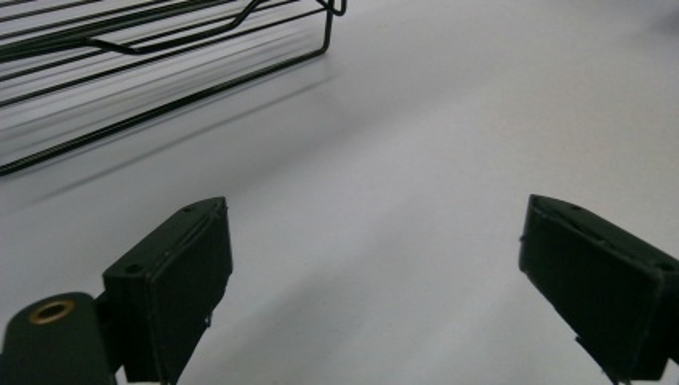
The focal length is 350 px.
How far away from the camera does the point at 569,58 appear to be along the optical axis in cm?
27.3

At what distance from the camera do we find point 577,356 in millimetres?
135

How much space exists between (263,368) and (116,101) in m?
0.173

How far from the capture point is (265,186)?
0.172 meters

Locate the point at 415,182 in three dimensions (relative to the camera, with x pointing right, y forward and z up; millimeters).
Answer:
(40, 182, 6)

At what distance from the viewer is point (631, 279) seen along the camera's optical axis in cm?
6.5

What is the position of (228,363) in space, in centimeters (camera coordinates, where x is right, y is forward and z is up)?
(-4.0, 12.4, -6.1)

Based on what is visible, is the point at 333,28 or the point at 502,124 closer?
the point at 502,124

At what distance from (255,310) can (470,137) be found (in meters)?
0.153

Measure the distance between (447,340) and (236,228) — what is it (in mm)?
100

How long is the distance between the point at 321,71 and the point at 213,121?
0.081 meters

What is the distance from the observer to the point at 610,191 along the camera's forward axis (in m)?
0.189

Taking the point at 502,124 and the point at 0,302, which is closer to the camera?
the point at 0,302

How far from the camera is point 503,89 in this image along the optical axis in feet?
0.787

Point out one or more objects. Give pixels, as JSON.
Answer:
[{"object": "rack", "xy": [162, 55]}]

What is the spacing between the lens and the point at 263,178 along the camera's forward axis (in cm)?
17.6

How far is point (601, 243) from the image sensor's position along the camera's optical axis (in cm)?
7.1

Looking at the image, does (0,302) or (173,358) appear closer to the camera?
(173,358)
